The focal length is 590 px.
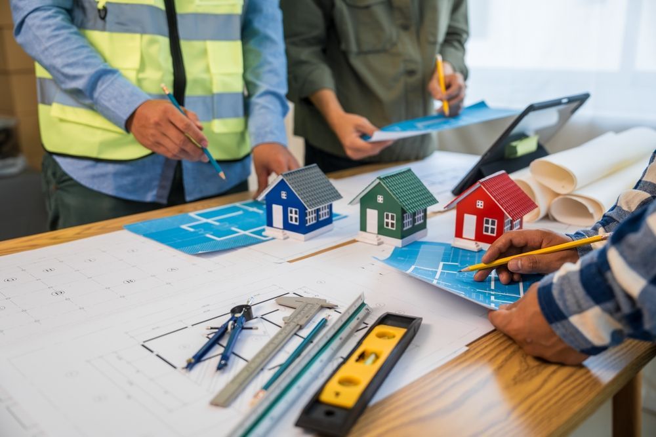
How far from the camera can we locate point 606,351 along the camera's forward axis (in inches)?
28.7

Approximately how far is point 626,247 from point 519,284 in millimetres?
272

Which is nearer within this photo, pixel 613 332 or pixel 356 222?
pixel 613 332

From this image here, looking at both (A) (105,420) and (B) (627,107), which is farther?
(B) (627,107)

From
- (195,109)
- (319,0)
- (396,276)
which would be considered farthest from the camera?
(319,0)

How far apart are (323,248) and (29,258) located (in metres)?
0.52

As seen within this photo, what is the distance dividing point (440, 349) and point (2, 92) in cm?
276

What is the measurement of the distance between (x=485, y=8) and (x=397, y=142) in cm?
84

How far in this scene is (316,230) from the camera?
3.81 ft

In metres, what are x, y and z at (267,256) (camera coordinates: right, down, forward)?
(-0.11, 0.07, 1.05)

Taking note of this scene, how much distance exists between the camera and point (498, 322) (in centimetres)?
75

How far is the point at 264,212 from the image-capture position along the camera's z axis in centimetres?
132

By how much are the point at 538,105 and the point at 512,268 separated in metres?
0.69

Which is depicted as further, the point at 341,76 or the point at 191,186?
the point at 341,76

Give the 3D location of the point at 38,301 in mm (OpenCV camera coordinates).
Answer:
(-420, 120, 861)

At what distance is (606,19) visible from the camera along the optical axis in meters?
1.96

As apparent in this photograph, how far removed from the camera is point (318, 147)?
1876 mm

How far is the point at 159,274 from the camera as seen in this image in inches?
37.8

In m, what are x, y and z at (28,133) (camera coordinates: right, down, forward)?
(-1.43, -0.41, 2.84)

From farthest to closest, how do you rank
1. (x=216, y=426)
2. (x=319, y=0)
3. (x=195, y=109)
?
1. (x=319, y=0)
2. (x=195, y=109)
3. (x=216, y=426)

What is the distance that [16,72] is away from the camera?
8.80ft

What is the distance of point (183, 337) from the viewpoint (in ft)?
2.44

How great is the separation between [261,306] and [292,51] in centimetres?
109
